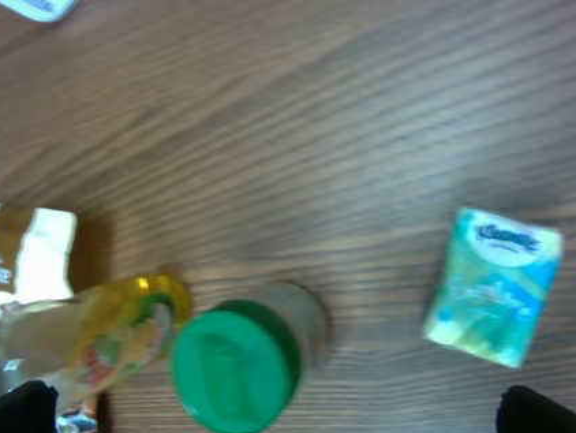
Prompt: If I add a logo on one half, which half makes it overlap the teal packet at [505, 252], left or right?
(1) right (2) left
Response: 1

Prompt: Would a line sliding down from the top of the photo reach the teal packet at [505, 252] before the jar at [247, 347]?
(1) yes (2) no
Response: 1

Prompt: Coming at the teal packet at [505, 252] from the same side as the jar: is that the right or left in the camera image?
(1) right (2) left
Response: 2

